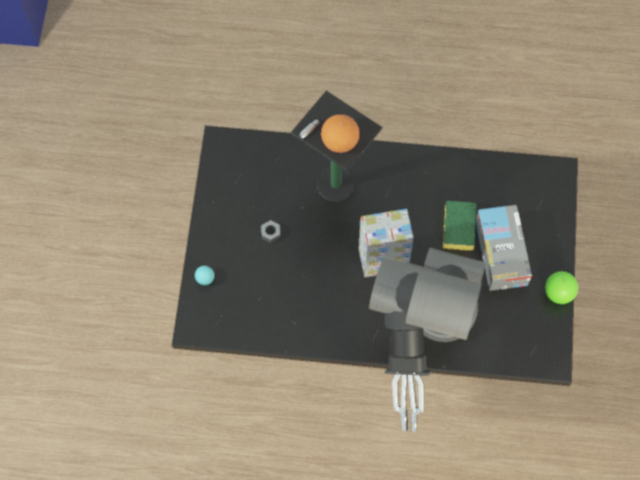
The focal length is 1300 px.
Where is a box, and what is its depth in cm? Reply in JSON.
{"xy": [503, 247], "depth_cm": 273.7}
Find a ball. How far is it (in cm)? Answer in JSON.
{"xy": [204, 275], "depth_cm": 274.3}
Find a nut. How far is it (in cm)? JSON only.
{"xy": [270, 226], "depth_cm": 281.4}
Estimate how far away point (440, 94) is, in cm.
394.4
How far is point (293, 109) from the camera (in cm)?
392.7
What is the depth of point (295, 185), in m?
2.864
